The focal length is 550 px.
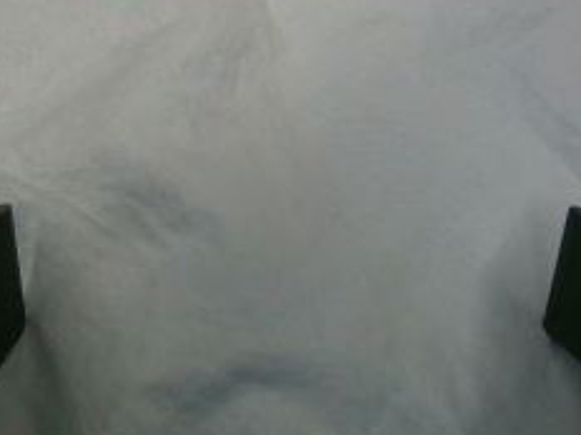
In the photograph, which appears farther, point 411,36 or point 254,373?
point 411,36

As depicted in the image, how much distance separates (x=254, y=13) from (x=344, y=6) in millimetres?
28

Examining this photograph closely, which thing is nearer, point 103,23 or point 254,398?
point 254,398

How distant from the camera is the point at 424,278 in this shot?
0.140 meters

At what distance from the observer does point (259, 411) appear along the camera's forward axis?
5.05 inches

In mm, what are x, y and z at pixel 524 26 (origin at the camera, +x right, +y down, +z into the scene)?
(70, -58, 168)

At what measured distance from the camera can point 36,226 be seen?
0.434 ft

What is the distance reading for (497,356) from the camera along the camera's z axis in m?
0.135

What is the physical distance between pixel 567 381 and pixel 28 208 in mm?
128

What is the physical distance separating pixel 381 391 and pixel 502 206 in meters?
0.058

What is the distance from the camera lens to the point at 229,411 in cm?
12.7

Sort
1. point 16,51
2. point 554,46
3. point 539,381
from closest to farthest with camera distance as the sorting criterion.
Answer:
1. point 539,381
2. point 16,51
3. point 554,46

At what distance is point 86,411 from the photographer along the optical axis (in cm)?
12.3

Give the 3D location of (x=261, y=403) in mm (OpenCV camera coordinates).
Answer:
(-7, 43, 129)

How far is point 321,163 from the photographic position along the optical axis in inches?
5.71

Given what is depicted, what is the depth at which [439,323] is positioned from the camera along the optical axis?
13.7cm

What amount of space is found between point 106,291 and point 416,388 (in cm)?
7.7

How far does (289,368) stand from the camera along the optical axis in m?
0.130

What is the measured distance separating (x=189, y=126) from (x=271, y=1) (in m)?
0.052

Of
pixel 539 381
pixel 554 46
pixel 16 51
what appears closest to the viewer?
pixel 539 381

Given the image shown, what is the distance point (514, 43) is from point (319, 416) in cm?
12.0

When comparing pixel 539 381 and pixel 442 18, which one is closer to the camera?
pixel 539 381

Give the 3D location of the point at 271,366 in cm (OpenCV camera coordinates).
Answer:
(-0.5, 3.5, 13.0)
